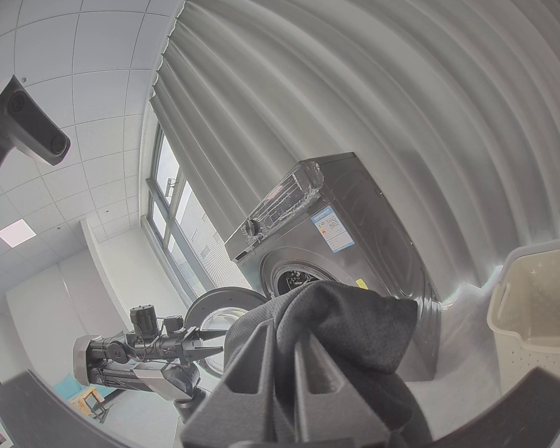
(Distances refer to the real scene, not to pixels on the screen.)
Going straight from the spot at (143, 121) to the spot at (144, 267) covers 2.85m.
Of the pair the spot at (220, 274) and the spot at (228, 87), the one farther out is the spot at (220, 274).
From the spot at (155, 263) to the spot at (220, 274) it is 1.97m.
Of the spot at (143, 121) and the spot at (304, 213), nearest the camera position is the spot at (304, 213).
